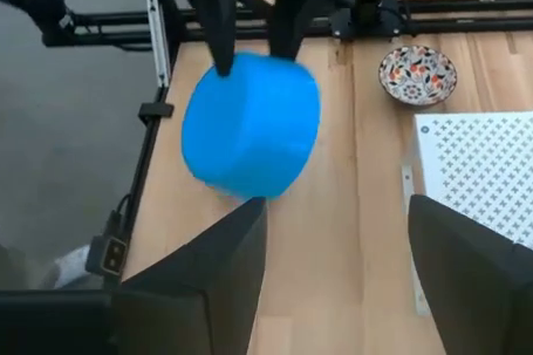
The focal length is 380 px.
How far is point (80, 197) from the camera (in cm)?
157.3
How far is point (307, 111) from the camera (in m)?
0.250
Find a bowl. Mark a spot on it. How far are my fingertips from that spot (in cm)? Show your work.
Where the fingertips would meet: at (341, 211), depth ≈ 10.9 cm
Bowl: at (252, 125), depth ≈ 23.5 cm
Forward = object depth - fingertip depth = 23.5 - 10.9 = 12.6 cm
Right of the fingertips ≈ -4.3 cm
Down from the fingertips ≈ -3.1 cm
Distance = √(forward² + right² + down²) = √(12.6² + (-4.3)² + (-3.1)²) = 13.7 cm
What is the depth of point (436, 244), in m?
0.087
